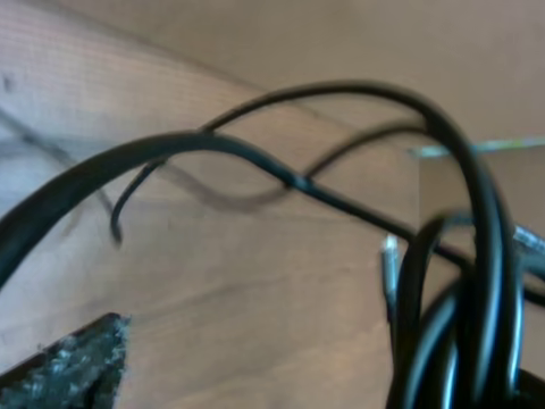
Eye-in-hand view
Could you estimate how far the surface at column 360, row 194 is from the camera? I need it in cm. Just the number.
69.3
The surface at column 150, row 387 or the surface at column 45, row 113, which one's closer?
surface at column 45, row 113
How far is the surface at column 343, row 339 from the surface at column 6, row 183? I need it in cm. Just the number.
53.8
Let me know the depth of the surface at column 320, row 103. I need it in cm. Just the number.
55.1
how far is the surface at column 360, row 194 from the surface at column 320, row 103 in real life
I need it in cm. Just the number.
21.5
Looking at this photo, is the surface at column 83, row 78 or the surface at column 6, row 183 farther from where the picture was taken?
surface at column 83, row 78
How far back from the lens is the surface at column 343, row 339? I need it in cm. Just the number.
63.3
